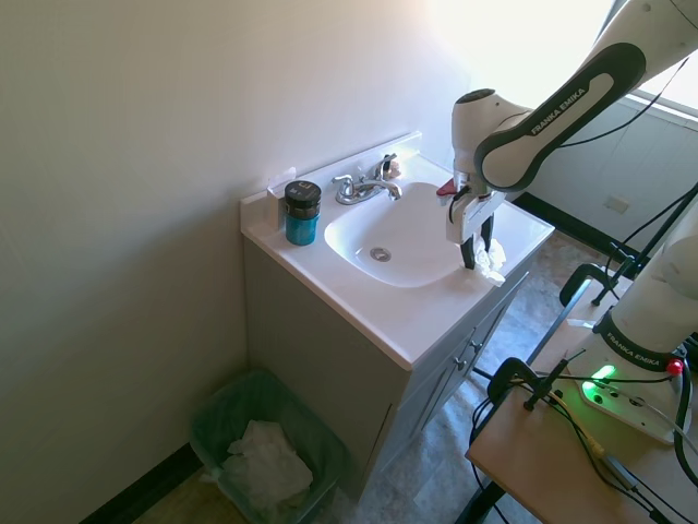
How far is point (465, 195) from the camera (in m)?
0.803
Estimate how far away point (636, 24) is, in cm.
52.4
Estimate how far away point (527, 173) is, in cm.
64.0
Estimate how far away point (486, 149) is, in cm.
65.6
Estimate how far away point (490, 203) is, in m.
0.861
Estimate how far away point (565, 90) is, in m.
0.570
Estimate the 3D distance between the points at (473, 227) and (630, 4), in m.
0.405
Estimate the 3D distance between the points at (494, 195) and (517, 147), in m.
0.247
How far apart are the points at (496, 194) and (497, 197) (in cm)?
0.9
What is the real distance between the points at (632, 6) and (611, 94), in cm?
10.6
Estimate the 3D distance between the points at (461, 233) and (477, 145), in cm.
15.8
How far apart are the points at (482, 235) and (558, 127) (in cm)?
36.4
